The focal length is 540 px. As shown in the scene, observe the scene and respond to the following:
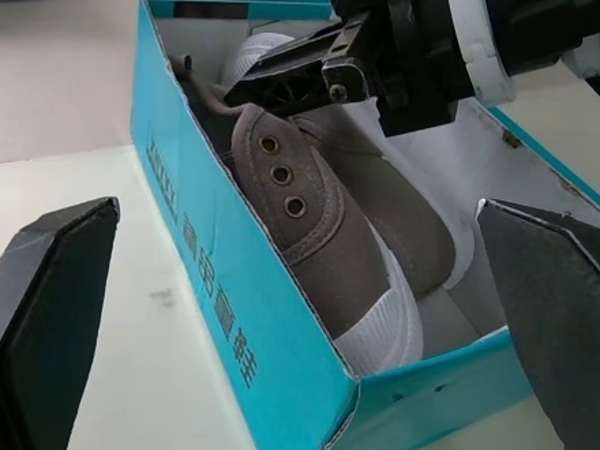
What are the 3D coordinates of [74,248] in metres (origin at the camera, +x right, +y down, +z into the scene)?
(-0.034, 0.004, 0.079)

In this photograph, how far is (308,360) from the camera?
0.15 metres

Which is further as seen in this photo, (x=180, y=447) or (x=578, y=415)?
(x=180, y=447)

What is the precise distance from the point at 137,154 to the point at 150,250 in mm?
75

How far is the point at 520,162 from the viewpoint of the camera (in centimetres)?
24.4

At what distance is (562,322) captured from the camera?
0.268 ft

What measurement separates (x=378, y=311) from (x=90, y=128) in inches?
8.65

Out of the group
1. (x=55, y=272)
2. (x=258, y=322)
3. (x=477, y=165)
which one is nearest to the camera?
(x=55, y=272)

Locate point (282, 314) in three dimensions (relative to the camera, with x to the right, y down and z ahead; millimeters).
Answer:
(-5, 27, 162)

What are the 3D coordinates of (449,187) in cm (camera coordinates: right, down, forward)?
(7.4, -1.9, 27.6)

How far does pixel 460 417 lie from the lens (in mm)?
219

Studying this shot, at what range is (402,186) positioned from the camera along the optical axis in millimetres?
250

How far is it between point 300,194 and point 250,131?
3.2 cm

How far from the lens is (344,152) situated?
0.830 feet

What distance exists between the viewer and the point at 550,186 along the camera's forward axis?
0.770 ft

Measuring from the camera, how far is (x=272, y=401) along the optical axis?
185 millimetres

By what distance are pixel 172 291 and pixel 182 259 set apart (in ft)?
0.06

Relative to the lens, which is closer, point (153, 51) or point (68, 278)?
point (68, 278)

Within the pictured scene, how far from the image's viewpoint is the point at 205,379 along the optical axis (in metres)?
0.22

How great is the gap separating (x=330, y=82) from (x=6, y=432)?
157 mm

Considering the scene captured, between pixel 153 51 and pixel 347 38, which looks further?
pixel 153 51

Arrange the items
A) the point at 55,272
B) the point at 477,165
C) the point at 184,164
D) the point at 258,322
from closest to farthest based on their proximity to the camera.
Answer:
the point at 55,272
the point at 258,322
the point at 184,164
the point at 477,165

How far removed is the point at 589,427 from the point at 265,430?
138mm
